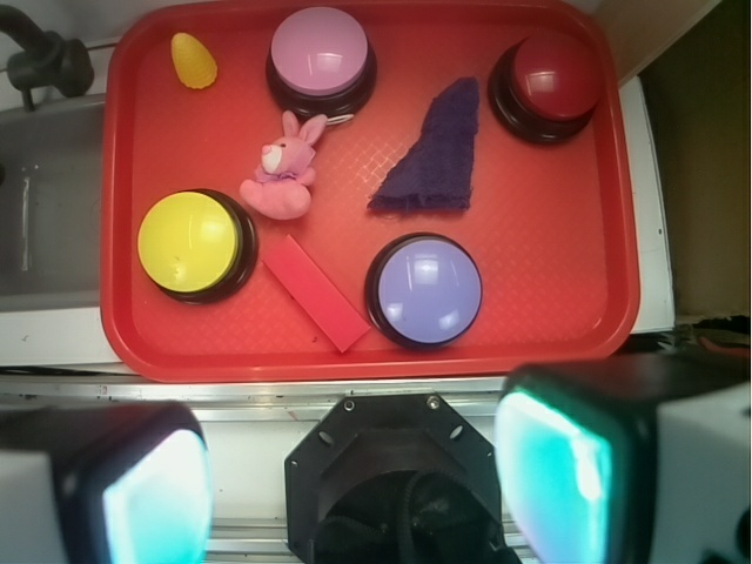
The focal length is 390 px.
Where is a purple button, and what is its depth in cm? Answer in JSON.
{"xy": [424, 289], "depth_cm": 26.4}
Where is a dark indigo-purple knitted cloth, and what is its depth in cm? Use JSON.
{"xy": [431, 152], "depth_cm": 28.6}
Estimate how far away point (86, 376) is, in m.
0.29
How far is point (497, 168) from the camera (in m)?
0.30
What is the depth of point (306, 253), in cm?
28.9
